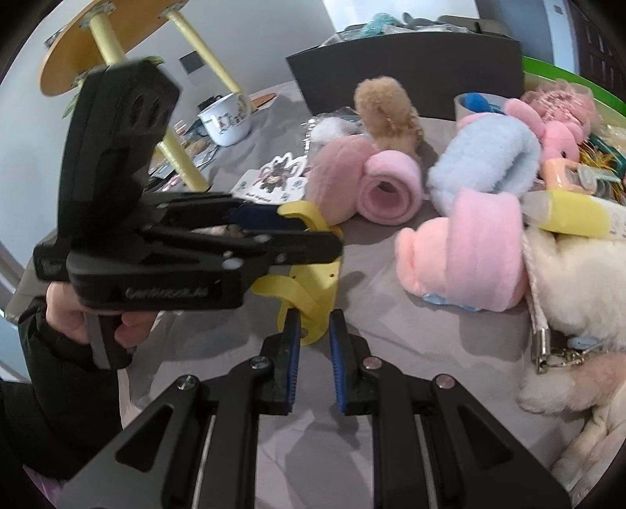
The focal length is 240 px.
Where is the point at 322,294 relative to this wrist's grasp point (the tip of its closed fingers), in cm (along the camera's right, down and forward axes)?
(0.4, -1.3, 1.2)

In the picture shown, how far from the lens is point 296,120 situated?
35.9 cm

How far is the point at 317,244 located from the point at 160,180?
20.13 inches

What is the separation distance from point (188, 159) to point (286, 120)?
7.58 inches

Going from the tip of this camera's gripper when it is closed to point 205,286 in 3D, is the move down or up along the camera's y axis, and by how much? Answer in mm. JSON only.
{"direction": "up", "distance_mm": 26}

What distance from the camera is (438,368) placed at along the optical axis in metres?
0.095

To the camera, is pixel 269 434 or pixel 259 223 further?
pixel 259 223

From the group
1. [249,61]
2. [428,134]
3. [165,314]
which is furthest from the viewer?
[249,61]

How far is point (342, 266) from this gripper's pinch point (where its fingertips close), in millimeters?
42

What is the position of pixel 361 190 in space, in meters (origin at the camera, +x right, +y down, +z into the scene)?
(0.029, -0.039, 0.141)

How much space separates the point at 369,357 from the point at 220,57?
44.60 inches

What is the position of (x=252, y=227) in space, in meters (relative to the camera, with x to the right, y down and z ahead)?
(-0.042, -0.019, 0.158)

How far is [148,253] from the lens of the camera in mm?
77

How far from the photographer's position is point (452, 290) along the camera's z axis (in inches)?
3.10

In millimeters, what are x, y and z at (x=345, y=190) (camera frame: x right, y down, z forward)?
(19, -38, 141)

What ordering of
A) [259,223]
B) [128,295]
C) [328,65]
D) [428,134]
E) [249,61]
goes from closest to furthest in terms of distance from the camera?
[128,295] < [259,223] < [428,134] < [328,65] < [249,61]

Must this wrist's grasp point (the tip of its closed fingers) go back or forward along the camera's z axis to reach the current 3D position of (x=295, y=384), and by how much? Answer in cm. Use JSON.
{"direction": "back", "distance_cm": 5.2}

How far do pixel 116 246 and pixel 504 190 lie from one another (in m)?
0.188

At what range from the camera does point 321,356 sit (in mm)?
121

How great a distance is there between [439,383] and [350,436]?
5.8cm

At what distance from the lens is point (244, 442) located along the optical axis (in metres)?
0.044

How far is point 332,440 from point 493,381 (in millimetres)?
83

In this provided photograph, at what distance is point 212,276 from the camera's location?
76mm

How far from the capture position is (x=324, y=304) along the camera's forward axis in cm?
13.5

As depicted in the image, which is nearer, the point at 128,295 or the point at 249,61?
the point at 128,295

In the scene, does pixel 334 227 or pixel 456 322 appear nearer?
pixel 456 322

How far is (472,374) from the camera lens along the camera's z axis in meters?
0.086
